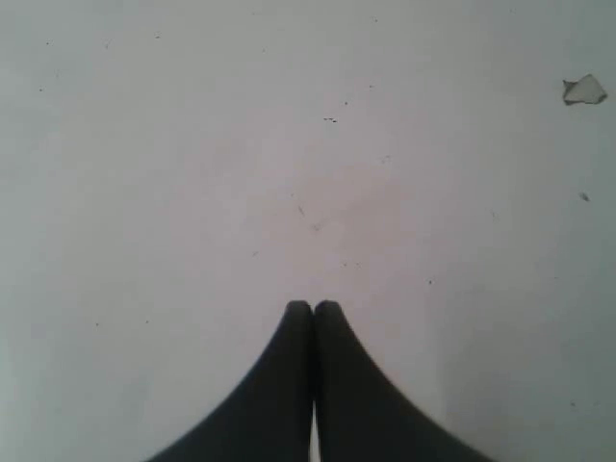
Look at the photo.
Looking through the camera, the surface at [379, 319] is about 20.5 cm away.
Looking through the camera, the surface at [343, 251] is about 22.9 cm away.
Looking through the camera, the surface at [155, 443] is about 20.6 cm away.
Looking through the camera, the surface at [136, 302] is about 25.1 cm away.
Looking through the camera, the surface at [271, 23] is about 36.0 cm away.
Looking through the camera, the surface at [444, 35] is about 29.7 cm away.
